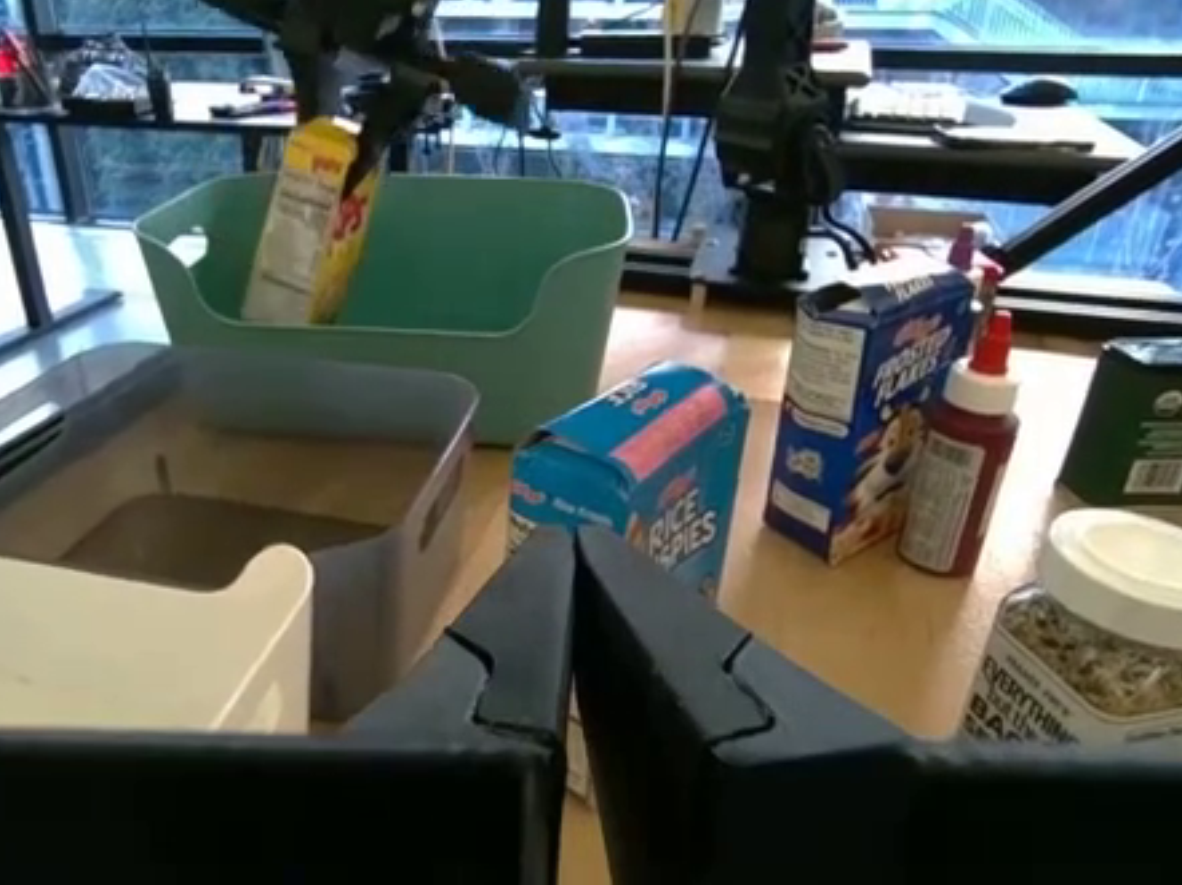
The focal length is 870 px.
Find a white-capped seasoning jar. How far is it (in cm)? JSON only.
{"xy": [1108, 669], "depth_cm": 21.6}
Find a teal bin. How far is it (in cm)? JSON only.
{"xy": [485, 284], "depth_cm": 60.5}
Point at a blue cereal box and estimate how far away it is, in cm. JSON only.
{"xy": [889, 322], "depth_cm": 35.1}
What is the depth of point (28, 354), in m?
2.689
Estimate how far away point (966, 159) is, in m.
1.023
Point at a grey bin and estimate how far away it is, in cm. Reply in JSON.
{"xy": [169, 458], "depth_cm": 44.5}
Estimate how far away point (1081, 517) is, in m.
0.237
